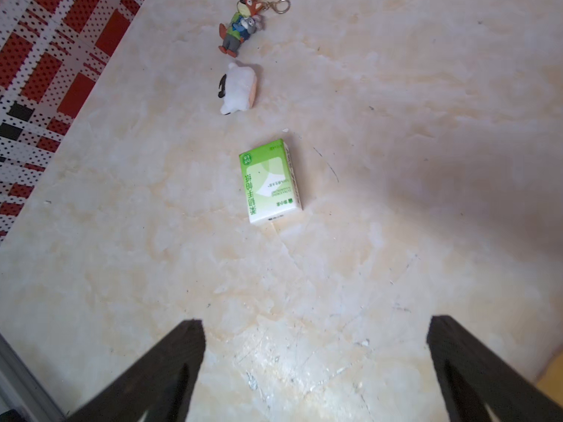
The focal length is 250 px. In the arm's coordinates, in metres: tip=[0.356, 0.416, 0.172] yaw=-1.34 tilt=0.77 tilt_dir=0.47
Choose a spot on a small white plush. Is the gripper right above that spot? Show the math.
Small white plush: at (237, 89)
Where the gripper would land: (348, 298)
Gap right in the image ≈ -0.119 m
Gap up in the image ≈ 0.216 m
Image right, in the arm's axes = (cos(yaw), sin(yaw)) = (cos(-1.34), sin(-1.34)) = (0.229, -0.973)
Image up, in the arm's axes = (-sin(yaw), cos(yaw)) = (0.973, 0.229)
Move = gap right × image right + gap up × image up = -0.119 × (0.229, -0.973) + 0.216 × (0.973, 0.229) = (0.183, 0.165) m
New position = tip + move = (0.356, 0.416) + (0.183, 0.165) = (0.539, 0.581) m
Distance to move = √(0.183² + 0.165²) = 0.246 m
Lined up (within 0.02 m)? 0.246 ≥ 0.02, so no
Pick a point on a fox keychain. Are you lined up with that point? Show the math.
Fox keychain: at (240, 22)
Where the gripper would land: (348, 298)
Gap right in the image ≈ -0.125 m
Gap up in the image ≈ 0.313 m
Image right, in the arm's axes = (cos(yaw), sin(yaw)) = (cos(-1.34), sin(-1.34)) = (0.229, -0.973)
Image up, in the arm's axes = (-sin(yaw), cos(yaw)) = (0.973, 0.229)
Move = gap right × image right + gap up × image up = -0.125 × (0.229, -0.973) + 0.313 × (0.973, 0.229) = (0.276, 0.193) m
New position = tip + move = (0.356, 0.416) + (0.276, 0.193) = (0.632, 0.609) m
Distance to move = √(0.276² + 0.193²) = 0.337 m
Lined up (within 0.02 m)? 0.337 ≥ 0.02, so no
